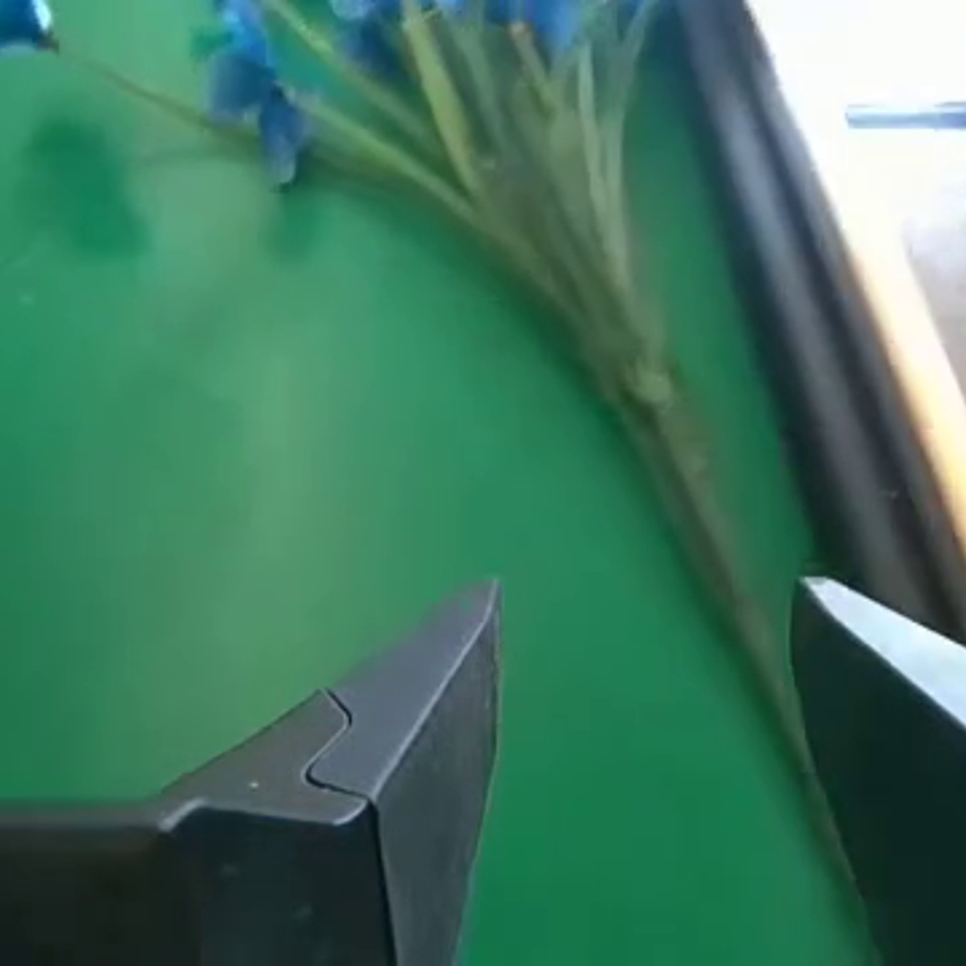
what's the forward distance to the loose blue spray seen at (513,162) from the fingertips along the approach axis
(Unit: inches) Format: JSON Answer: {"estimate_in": 4.6}
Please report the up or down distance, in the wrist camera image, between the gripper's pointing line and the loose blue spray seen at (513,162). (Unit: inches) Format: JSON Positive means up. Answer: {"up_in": 2.1}
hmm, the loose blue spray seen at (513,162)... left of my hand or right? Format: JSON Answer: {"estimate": "left"}
